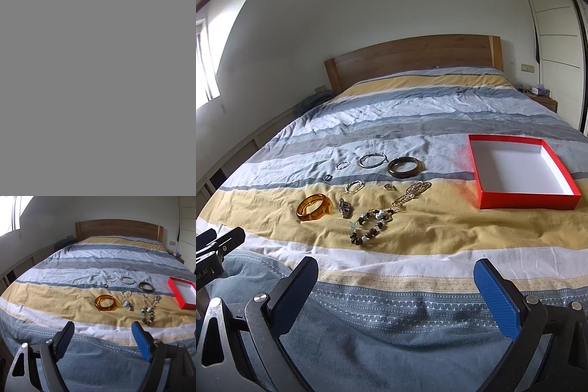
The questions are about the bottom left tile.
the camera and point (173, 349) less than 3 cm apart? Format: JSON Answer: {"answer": false}
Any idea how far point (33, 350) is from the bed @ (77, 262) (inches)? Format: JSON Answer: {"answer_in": 27.8}
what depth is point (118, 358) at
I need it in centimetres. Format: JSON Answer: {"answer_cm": 15.9}
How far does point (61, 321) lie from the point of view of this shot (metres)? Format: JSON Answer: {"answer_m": 0.276}
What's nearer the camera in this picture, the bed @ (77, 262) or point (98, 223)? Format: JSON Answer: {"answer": "bed @ (77, 262)"}
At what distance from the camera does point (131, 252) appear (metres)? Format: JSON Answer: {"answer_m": 0.894}
